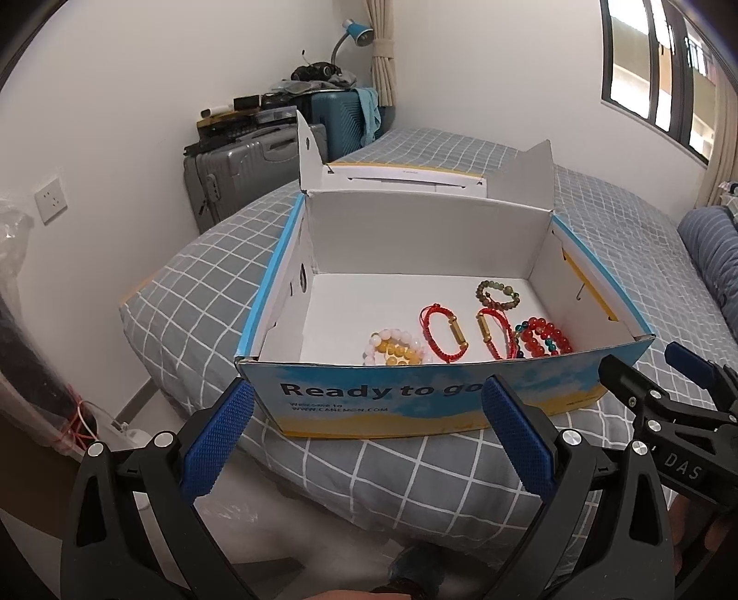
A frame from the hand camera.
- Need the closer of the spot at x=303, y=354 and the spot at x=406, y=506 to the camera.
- The spot at x=406, y=506 is closer to the camera.
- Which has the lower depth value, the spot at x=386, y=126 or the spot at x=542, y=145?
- The spot at x=542, y=145.
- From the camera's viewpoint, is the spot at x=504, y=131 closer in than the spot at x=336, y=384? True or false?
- False.
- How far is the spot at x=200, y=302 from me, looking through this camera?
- That's 33.3 cm.
